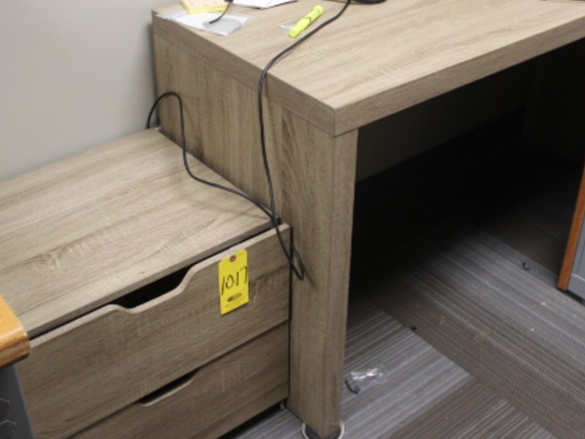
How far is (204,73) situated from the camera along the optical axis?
137cm

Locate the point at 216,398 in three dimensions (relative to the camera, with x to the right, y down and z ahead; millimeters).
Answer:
(-135, 318, 1410)

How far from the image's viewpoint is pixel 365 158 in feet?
7.15

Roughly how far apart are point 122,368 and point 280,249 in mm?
315

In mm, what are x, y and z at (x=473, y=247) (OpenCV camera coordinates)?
(470, 72, 2041)

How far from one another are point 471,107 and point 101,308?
1.56 metres

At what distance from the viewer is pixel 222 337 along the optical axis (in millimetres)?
1331

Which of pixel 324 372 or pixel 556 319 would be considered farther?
pixel 556 319

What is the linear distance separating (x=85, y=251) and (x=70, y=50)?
412mm

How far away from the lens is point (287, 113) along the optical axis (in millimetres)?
1199

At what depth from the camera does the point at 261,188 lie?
1340 millimetres

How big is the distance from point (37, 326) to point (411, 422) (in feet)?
2.62

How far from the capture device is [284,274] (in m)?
1.36

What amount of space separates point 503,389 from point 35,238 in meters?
0.99

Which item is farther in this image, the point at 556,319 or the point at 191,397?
the point at 556,319

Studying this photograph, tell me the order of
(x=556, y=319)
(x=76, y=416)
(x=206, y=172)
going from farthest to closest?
(x=556, y=319), (x=206, y=172), (x=76, y=416)

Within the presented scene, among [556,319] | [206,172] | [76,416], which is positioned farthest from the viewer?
[556,319]

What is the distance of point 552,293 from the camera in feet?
6.23

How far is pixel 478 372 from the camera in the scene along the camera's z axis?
1.68 metres

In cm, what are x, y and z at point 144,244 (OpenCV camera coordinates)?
(-23, 4, 125)

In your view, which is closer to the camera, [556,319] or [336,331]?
[336,331]

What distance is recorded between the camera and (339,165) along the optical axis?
1159 millimetres

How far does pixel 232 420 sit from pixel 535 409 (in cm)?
62
